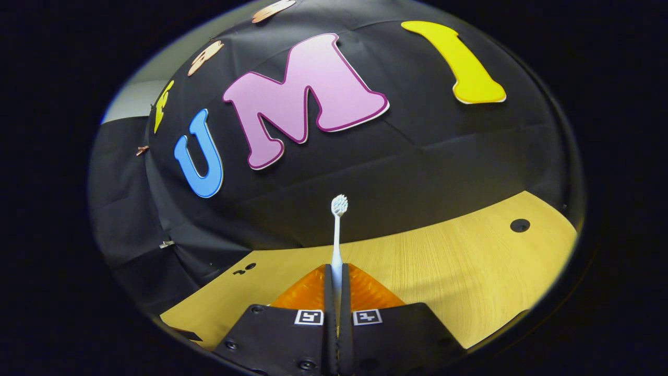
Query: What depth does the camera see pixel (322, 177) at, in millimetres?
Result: about 370 mm
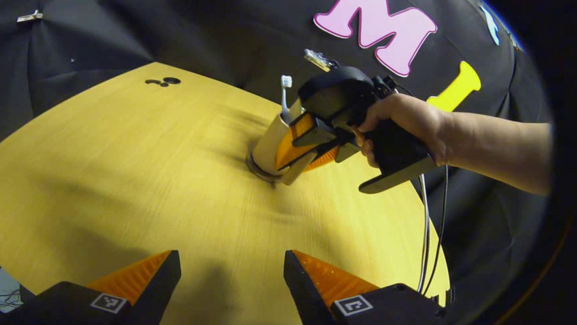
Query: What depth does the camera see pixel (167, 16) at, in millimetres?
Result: about 405 mm
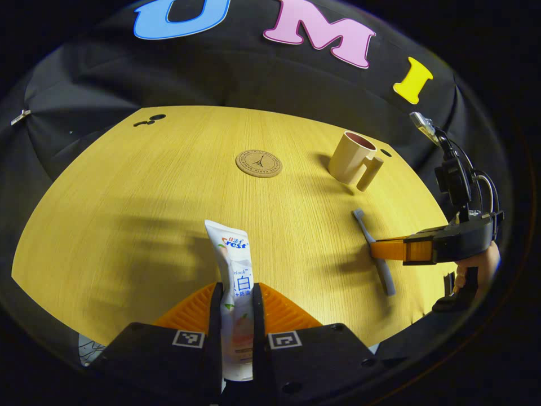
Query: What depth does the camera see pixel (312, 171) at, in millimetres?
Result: about 364 mm
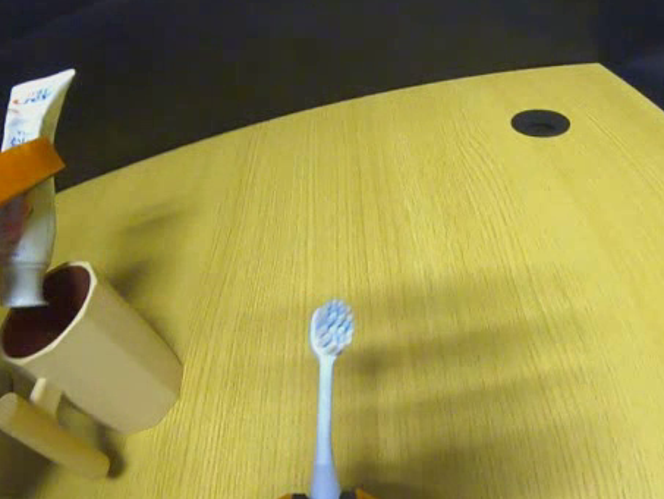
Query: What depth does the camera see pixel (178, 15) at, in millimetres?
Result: about 387 mm
